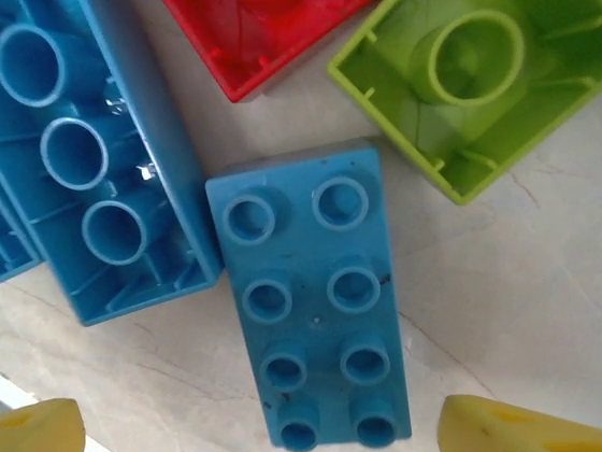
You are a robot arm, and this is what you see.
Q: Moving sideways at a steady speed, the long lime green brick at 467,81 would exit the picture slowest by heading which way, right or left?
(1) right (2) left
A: (2)
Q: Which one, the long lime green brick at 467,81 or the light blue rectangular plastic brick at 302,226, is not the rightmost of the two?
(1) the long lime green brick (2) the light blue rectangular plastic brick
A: (2)
